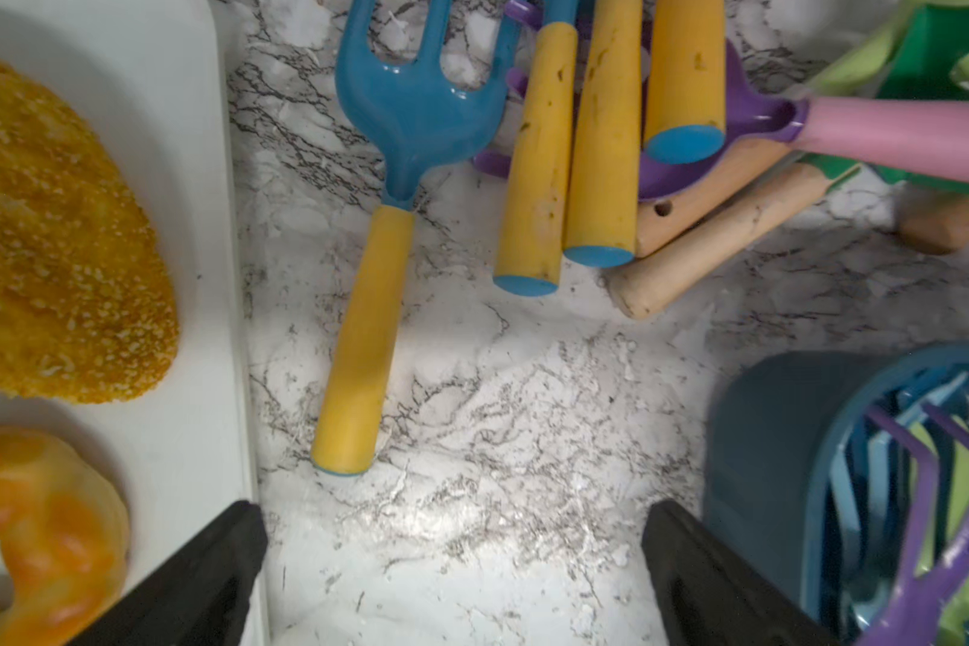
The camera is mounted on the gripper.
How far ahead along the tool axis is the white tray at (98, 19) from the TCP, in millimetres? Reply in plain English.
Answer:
Measured along the approach axis, the fingertips are short of the white tray at (98, 19) by 136 millimetres.
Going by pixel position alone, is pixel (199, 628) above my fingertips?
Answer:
No.
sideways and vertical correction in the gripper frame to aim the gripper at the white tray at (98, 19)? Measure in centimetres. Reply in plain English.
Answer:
Aligning the claw with the white tray at (98, 19) in the gripper's own frame takes 14.4 centimetres to the left and 10.7 centimetres up.
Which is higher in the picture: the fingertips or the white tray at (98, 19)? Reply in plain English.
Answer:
The white tray at (98, 19) is higher in the picture.
